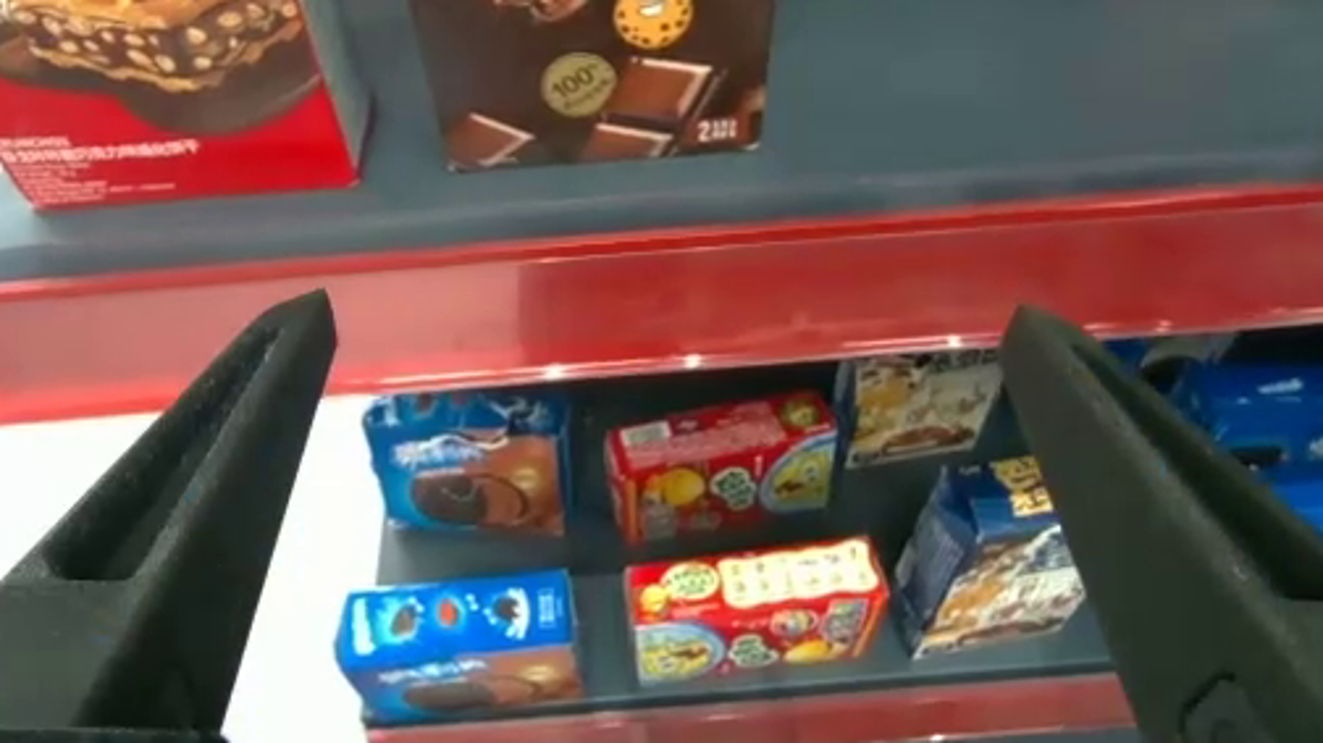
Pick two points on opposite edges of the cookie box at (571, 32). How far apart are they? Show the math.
Real span ≈ 8.0 cm
Opposite edges: (418, 32), (770, 32)
Span in the image = 770 − 418 = 352 px
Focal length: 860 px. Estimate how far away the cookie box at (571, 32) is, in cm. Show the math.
Depth = focal length × real span ÷ span in the image = 860 × 8.0 ÷ 352 = 19.5 cm
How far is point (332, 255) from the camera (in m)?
0.211
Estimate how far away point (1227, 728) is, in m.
0.080
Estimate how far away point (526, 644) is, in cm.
44.3
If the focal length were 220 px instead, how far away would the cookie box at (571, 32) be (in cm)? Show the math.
Depth = focal length × real span ÷ span in the image = 220 × 8.0 ÷ 352 = 5.0 cm
